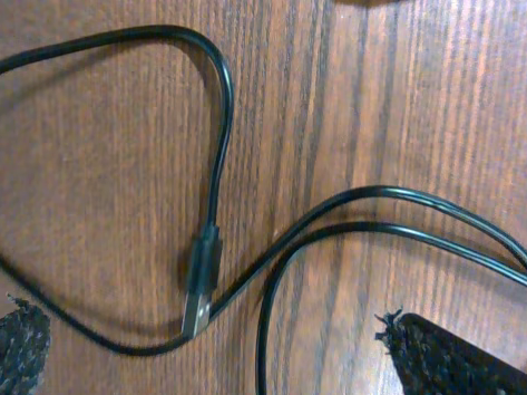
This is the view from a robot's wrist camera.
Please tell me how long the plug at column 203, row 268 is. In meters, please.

around 0.039 m

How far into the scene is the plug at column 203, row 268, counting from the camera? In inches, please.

around 4.5 in

